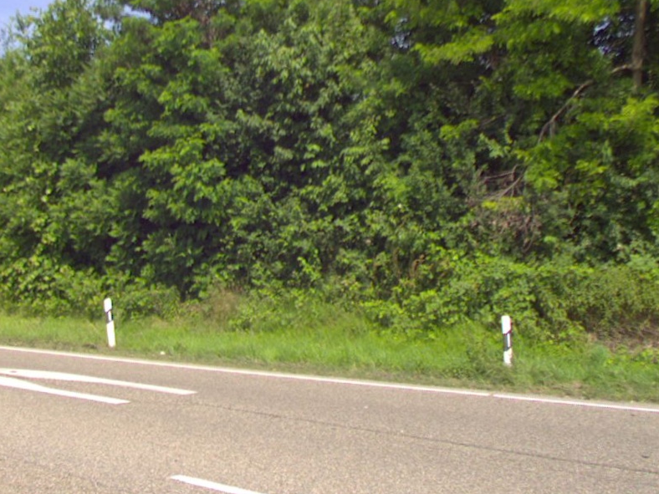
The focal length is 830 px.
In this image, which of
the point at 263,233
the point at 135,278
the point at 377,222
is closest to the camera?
the point at 377,222

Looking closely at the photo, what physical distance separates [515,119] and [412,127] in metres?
2.41

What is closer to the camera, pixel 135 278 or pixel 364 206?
pixel 364 206

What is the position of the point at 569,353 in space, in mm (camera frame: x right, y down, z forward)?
(3580, 1584, 13766)

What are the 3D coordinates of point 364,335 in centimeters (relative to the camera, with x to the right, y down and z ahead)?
(59, 160, 1585)

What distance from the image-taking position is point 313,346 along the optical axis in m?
13.9

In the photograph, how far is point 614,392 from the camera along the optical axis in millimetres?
11230

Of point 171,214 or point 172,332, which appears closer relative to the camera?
point 172,332

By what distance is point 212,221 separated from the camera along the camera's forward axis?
1823 cm

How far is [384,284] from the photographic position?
1694 cm

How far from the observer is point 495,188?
1647 centimetres

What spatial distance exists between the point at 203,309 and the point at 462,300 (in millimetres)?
5803

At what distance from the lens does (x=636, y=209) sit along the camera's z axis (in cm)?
1542

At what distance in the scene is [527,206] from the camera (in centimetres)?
1543

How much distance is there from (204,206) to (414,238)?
195 inches

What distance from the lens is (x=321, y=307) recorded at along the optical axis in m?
17.0

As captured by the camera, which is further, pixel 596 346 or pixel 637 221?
pixel 637 221

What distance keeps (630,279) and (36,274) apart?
549 inches

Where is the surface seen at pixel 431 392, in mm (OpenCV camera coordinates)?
(1270, 1844, 11348)

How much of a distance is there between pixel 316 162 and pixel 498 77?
3736mm

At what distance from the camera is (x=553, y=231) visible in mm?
15617

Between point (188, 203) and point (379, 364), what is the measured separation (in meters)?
6.85

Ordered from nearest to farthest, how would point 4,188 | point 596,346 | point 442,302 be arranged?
point 596,346
point 442,302
point 4,188
